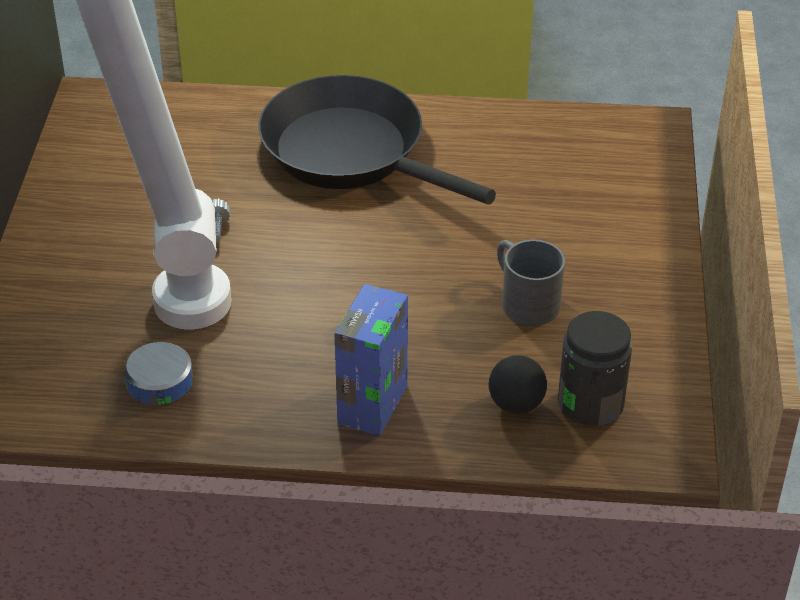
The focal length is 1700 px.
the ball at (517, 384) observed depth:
2.1 m
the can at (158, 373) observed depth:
2.1 m
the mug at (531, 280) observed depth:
2.2 m
